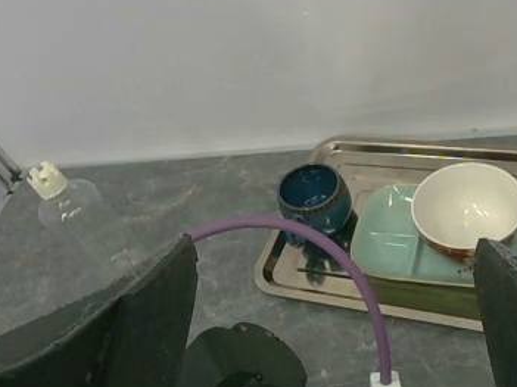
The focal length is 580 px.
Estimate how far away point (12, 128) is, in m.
0.933
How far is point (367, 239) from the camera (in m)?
0.662
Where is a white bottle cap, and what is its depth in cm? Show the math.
Pixel: (44, 178)
Opposite edges: (34, 168), (60, 194)
Size in the image = sqrt((60 - 34)^2 + (194 - 168)^2) = 37 px
Real size: about 4.0 cm
Distance = focal length * real size / size in the image = 580 * 4.0 / 37 = 62.7 cm
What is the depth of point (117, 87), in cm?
83.6
